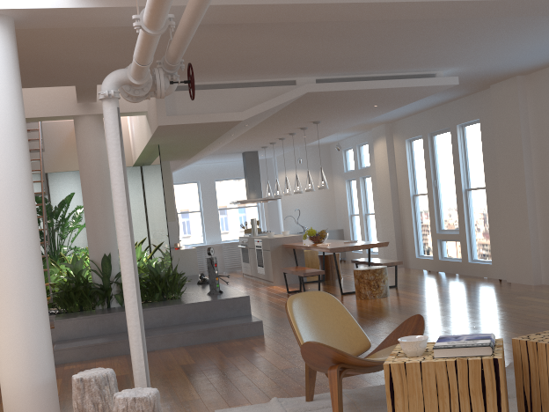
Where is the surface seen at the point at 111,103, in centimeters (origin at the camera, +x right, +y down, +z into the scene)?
(-105, -66, 517)

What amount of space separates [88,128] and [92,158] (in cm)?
34

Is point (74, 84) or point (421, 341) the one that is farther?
point (74, 84)

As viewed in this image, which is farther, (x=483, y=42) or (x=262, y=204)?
(x=262, y=204)

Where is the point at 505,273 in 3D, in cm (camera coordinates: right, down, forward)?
(327, 95, 1081)

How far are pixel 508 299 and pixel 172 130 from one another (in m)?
4.28

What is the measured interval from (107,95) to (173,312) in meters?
3.94

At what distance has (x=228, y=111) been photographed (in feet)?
27.6

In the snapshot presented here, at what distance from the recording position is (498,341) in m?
3.85

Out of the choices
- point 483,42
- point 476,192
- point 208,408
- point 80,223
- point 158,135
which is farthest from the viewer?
point 80,223

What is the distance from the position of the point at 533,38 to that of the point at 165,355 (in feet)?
15.4

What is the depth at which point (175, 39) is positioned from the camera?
16.4 ft

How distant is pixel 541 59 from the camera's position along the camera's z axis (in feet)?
28.8

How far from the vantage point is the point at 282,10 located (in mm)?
5356

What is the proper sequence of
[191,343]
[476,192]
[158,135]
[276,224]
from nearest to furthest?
[191,343] → [158,135] → [476,192] → [276,224]

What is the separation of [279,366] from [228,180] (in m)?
12.2

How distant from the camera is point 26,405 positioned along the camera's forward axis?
484 centimetres

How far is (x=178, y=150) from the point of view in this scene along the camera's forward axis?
1124 cm

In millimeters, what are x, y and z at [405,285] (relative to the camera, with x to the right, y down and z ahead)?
(1939, 1181, 11441)

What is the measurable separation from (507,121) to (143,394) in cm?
728

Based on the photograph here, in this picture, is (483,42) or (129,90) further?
(483,42)

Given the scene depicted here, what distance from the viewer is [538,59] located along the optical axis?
28.7ft

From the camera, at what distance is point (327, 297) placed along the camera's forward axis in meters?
5.13
